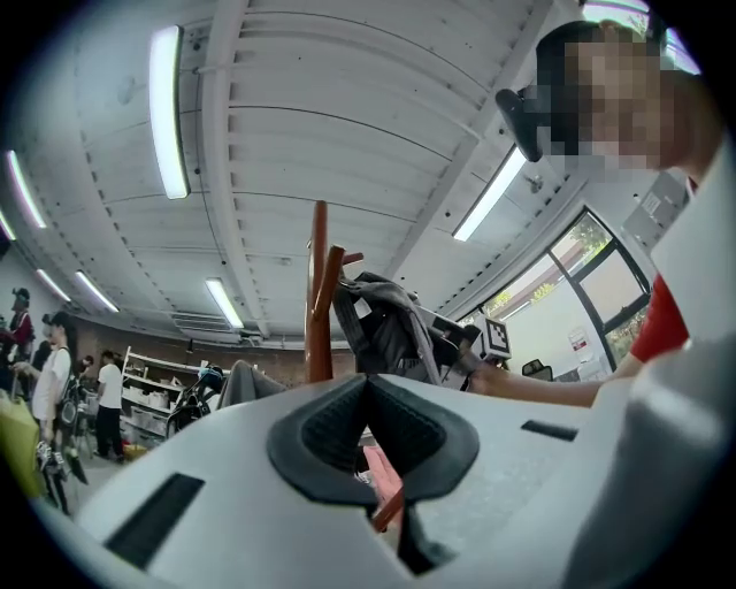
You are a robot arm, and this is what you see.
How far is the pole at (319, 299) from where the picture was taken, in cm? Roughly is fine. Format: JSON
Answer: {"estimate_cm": 21}
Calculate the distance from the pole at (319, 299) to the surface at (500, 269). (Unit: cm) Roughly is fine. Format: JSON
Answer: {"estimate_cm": 325}
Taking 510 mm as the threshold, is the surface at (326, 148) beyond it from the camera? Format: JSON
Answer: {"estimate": true}
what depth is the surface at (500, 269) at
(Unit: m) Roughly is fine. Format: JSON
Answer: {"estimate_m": 2.49}
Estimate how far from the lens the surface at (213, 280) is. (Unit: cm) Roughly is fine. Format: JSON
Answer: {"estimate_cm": 152}
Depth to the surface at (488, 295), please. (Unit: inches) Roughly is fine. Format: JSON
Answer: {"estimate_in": 116}
